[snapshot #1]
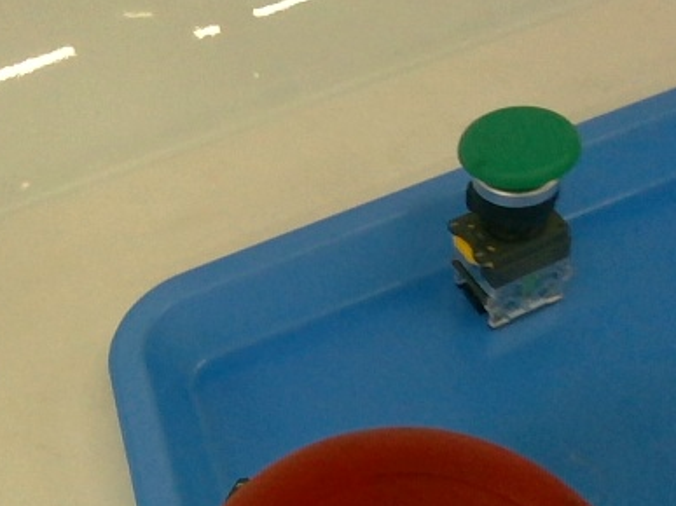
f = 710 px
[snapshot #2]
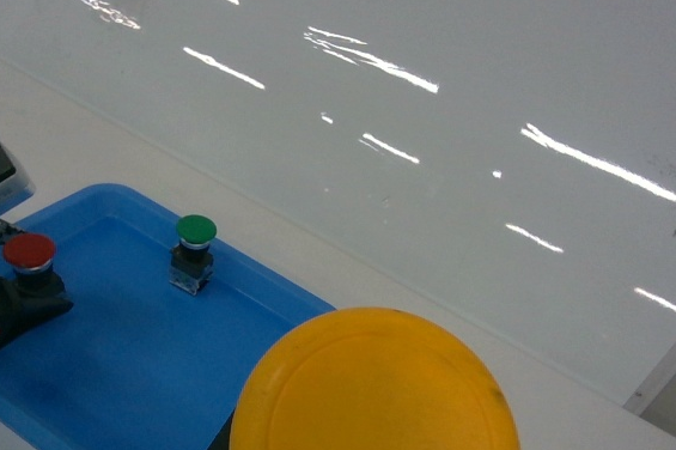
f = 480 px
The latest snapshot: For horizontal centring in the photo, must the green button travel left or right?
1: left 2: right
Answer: 2
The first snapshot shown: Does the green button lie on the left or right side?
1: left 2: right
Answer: 2
